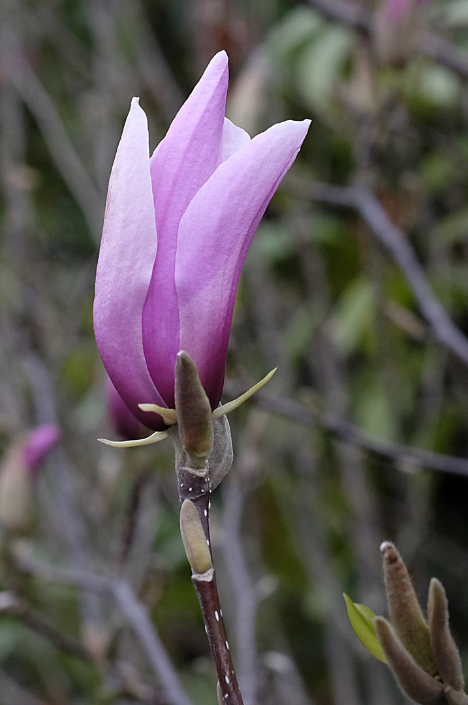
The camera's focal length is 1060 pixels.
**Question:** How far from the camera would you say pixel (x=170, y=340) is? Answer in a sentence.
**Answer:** Its depth is about 233 mm.

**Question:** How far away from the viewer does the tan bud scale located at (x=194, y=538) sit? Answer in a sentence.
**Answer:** It's roughly 218 mm from the lens.

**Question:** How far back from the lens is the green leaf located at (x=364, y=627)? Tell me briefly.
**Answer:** 229 mm, roughly.

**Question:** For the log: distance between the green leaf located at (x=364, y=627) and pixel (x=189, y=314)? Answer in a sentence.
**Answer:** My estimate is 77 mm.

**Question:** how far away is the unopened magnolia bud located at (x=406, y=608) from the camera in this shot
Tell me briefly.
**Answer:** 214 mm or so.

